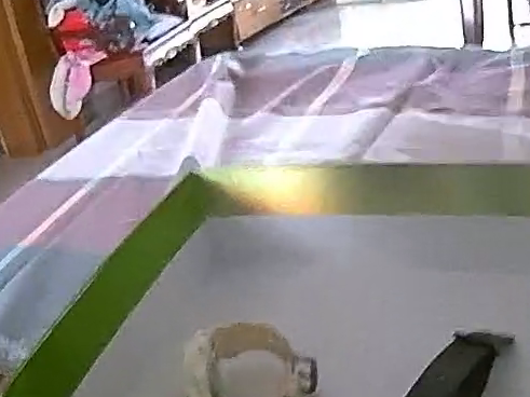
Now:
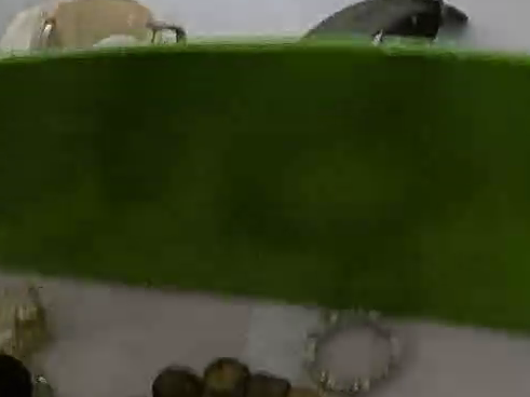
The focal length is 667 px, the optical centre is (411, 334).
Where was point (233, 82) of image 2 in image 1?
out of view
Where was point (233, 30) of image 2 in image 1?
[341, 346]
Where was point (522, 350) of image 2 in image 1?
out of view
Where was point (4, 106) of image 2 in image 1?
out of view
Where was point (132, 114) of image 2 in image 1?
out of view
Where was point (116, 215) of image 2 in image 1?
out of view
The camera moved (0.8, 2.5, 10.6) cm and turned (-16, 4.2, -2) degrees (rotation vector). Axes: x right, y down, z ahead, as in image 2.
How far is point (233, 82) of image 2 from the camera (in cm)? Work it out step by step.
Match in image 1: out of view, so can't triangulate
Depth by eye ~ 10.4 cm
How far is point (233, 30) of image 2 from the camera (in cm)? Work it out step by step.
Match in image 1: (341, 346)
Lens distortion: too large to triangulate
Depth by eye ~ 23.3 cm
